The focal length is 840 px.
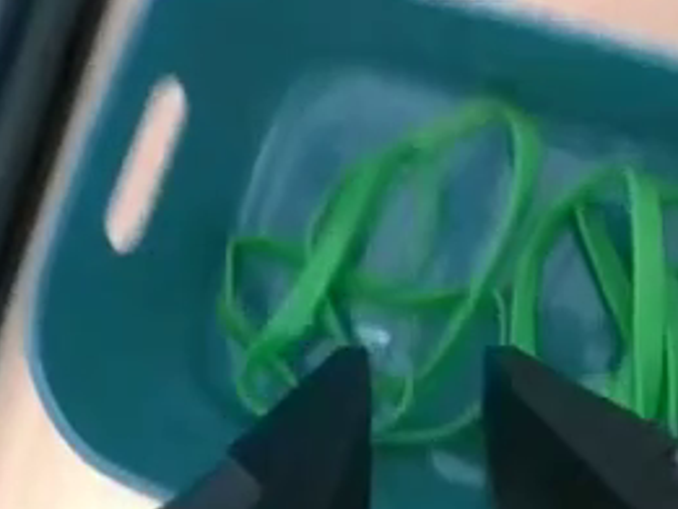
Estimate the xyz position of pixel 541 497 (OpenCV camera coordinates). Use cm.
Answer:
(2.1, 2.5, 8.5)

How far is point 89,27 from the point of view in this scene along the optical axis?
20.6 cm

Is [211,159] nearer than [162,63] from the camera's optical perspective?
No

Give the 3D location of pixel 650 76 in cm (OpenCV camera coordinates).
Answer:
(5.7, -3.3, 15.2)

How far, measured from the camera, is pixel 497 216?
0.183 meters

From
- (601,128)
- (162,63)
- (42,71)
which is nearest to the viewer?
(162,63)

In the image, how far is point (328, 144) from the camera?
19.1 centimetres

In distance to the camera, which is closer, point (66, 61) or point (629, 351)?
point (629, 351)

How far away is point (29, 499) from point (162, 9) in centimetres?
12.3

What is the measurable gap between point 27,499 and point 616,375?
0.454ft

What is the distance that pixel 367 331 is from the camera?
185 mm

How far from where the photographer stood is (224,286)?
0.183 metres

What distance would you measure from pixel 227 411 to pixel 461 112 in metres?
0.081

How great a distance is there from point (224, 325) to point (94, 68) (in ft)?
0.247

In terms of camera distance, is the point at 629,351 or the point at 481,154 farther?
the point at 481,154

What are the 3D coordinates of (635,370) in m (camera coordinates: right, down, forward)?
(0.056, 0.022, 0.158)

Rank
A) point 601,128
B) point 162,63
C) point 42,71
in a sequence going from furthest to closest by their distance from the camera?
point 42,71, point 601,128, point 162,63

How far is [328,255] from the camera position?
0.176m

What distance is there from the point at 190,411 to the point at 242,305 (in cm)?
3.0

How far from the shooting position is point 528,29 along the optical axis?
0.506ft

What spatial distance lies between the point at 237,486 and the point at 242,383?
11.0 cm

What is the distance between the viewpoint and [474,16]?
15.6 centimetres

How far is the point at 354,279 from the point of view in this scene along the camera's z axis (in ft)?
0.601
